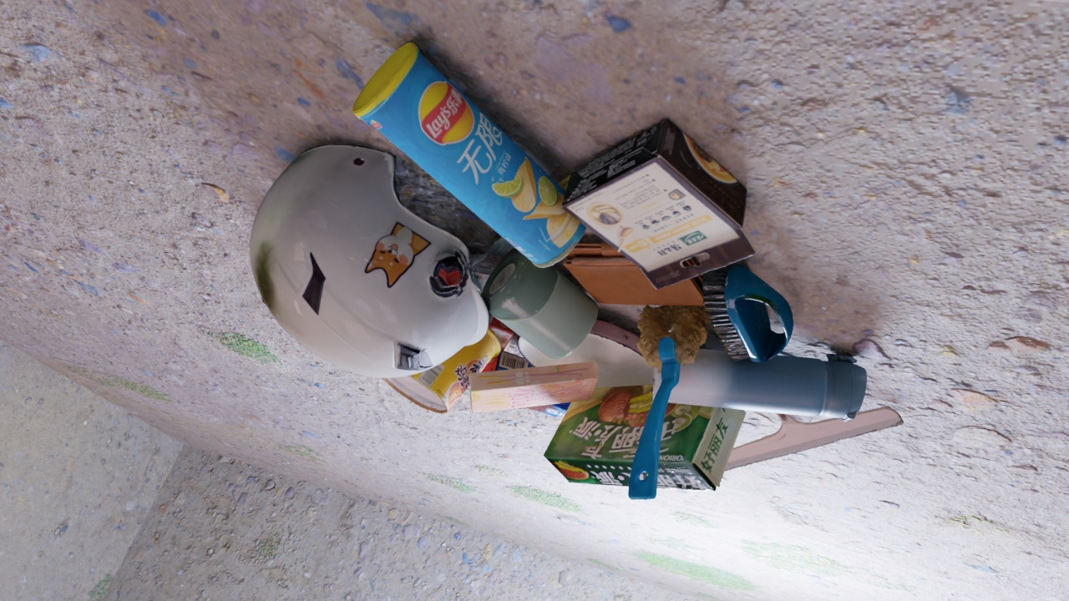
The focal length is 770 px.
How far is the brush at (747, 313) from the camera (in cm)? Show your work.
Edges: (740, 263), (740, 360)
Physical size across the line of sight ≈ 9.5 cm
Size in the image = 360 − 263 = 97 px
Distance from the camera = focal length × physical size / size in the image = 770 × 9.5 / 97 = 75.4 cm
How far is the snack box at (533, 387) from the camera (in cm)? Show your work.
Edges: (469, 392), (597, 380)
Physical size across the line of sight ≈ 16.1 cm
Size in the image = √((597 − 469)² + (392 − 380)²) = 129 px
Distance from the camera = focal length × physical size / size in the image = 770 × 16.1 / 129 = 96.1 cm
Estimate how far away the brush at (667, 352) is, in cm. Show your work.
Edges: (664, 305), (653, 498)
Physical size across the line of sight ≈ 18.8 cm
Size in the image = √((664 − 653)² + (498 − 305)²) = 193 px
Distance from the camera = focal length × physical size / size in the image = 770 × 18.8 / 193 = 75.0 cm
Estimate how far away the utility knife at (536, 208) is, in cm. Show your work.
Edges: (501, 181), (566, 244)
Physical size across the line of sight ≈ 9.0 cm
Size in the image = √((566 − 501)² + (244 − 181)²) = 91 px
Distance from the camera = focal length × physical size / size in the image = 770 × 9.0 / 91 = 76.2 cm
